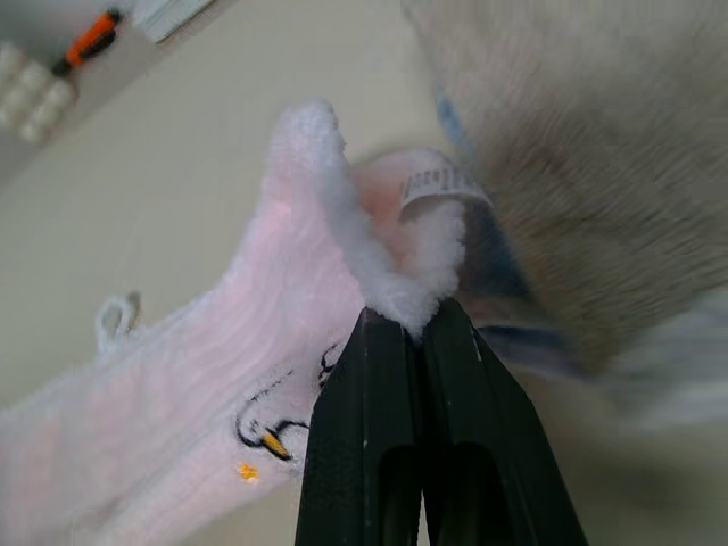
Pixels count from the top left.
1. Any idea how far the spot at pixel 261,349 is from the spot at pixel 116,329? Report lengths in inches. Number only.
5.9
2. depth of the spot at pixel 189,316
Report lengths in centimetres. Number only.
19.2
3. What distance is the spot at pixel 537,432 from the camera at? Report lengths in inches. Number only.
2.5
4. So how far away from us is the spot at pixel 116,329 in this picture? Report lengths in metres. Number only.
0.254
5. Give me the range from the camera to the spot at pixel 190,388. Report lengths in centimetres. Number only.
17.3
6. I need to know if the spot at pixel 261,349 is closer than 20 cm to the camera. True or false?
true
